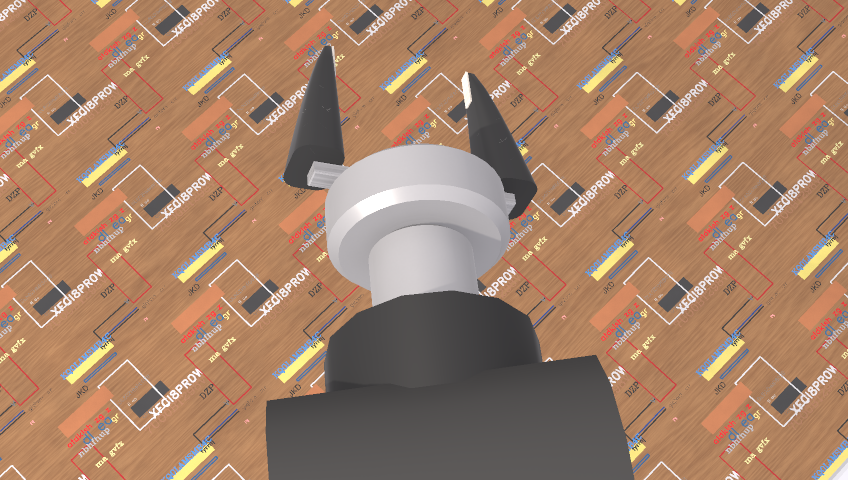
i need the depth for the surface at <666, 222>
162 cm.

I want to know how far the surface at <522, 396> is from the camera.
46 cm.

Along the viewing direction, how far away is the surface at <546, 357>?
157 cm.

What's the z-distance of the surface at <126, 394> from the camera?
155 cm.

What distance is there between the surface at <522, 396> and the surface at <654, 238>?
117 cm.

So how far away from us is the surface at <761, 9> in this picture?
171 cm.

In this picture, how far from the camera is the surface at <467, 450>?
45 cm.

